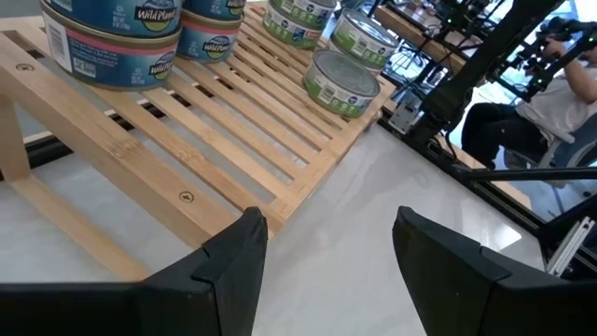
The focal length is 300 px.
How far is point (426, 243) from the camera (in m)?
0.08
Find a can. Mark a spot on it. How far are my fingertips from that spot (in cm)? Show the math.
Where the fingertips would meet: pixel (329, 223), depth ≈ 11.0 cm
Can: pixel (340, 84), depth ≈ 31.0 cm
Forward = object depth − fingertip depth = 31.0 − 11.0 = 20.0 cm
Right of the fingertips ≈ 3.1 cm
Down from the fingertips ≈ -10.8 cm
Straight-line distance = √(forward² + right² + down²) = √(20.0² + 3.1² + (-10.8)²) = 22.9 cm
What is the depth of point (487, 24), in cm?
174.9
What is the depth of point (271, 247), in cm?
38.1
